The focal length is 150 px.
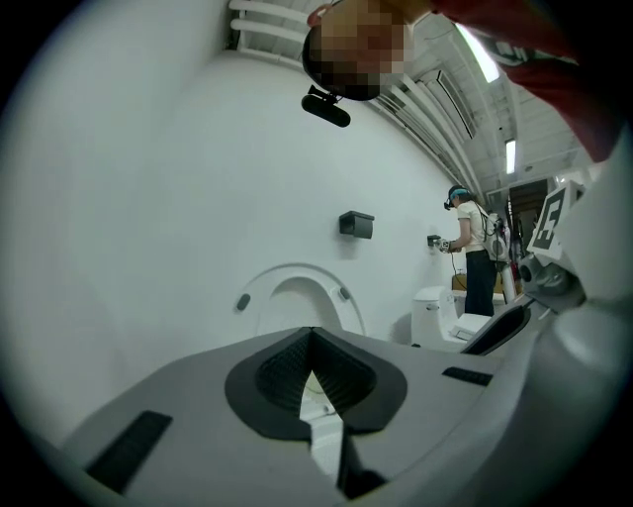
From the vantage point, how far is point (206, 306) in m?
0.496

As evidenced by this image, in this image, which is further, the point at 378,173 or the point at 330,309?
the point at 378,173

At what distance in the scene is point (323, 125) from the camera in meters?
0.854

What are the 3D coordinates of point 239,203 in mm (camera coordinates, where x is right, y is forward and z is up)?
(-322, 591, 214)

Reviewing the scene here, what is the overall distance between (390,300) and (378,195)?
0.749 metres

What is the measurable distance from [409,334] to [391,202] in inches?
43.44

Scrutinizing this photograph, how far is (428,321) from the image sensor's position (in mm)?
740

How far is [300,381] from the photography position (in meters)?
0.086

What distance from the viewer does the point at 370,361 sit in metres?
0.060

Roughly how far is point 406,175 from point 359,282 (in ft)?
3.992

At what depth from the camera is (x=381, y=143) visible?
3.718ft

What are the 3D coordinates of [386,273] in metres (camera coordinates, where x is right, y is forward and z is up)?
(0.485, 0.948, -0.141)

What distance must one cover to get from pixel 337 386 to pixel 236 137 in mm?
945

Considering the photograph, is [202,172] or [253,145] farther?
[253,145]

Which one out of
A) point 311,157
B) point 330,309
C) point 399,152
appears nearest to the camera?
point 330,309

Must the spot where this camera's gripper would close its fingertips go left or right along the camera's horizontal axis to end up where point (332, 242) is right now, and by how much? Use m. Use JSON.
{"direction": "right", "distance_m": 0.089}

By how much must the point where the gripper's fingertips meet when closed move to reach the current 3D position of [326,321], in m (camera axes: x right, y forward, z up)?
(0.025, 0.265, -0.128)

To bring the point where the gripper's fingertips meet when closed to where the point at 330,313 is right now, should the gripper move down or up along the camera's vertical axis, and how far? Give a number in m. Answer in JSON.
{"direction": "down", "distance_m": 0.105}

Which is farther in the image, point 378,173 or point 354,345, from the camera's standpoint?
point 378,173

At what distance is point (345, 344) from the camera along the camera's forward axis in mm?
80

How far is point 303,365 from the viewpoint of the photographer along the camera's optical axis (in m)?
0.093

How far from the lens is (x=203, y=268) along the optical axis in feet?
1.659

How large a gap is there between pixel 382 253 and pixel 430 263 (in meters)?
0.799

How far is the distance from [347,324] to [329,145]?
1.014 metres

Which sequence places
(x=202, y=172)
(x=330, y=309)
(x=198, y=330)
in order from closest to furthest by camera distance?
(x=330, y=309) < (x=198, y=330) < (x=202, y=172)

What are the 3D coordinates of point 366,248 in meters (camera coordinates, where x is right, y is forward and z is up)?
(0.318, 0.883, 0.030)

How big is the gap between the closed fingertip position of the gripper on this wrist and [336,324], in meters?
0.293
